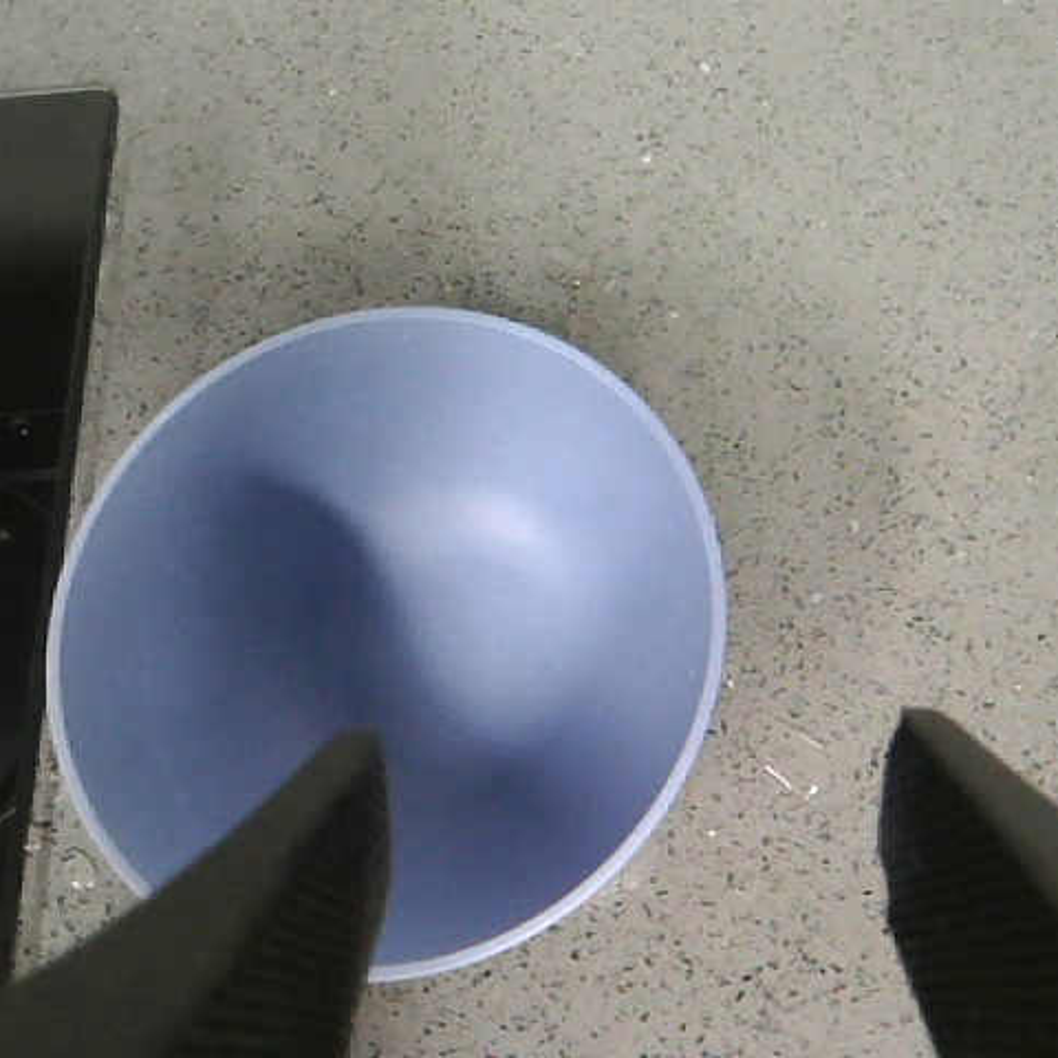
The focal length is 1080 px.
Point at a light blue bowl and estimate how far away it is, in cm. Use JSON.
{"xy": [408, 523], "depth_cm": 30.6}
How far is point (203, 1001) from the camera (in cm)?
6.8
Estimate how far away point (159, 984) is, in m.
0.070
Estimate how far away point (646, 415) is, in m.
0.247
